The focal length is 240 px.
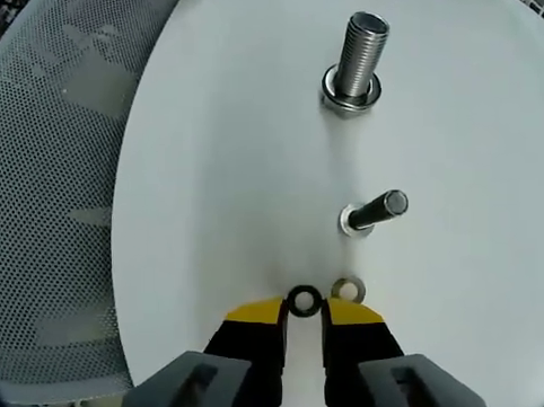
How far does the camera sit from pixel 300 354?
4.59 inches

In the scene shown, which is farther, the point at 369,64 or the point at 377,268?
the point at 377,268

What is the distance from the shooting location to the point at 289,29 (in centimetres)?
15.8

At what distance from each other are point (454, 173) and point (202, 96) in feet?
0.600

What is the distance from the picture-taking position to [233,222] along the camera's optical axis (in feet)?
0.443

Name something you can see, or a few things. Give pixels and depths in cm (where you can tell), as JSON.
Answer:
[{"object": "mesh chair", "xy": [33, 208]}, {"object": "dark washer", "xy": [305, 300], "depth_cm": 12.2}, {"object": "thin stud", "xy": [376, 209], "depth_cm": 7.8}, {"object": "white table", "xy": [485, 151], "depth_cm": 12.2}, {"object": "thick bolt", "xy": [357, 58], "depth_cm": 9.3}]

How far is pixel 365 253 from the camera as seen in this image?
0.404 feet

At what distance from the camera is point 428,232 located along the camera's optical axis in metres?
0.120

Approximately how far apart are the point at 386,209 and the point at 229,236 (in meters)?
0.090

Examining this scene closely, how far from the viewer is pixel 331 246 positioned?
0.414 feet

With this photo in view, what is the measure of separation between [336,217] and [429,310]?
8.5 centimetres

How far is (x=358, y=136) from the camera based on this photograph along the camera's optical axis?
13.5cm

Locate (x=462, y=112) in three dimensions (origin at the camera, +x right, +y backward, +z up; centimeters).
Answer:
(14.4, -12.9, 7.0)

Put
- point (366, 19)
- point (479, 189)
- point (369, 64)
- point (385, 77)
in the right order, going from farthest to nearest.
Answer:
point (385, 77) → point (479, 189) → point (369, 64) → point (366, 19)

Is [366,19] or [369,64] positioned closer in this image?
[366,19]

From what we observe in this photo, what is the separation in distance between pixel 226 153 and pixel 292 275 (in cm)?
8.2

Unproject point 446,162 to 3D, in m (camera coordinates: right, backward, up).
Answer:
(0.114, -0.125, 0.026)

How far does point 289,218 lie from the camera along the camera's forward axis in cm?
13.2
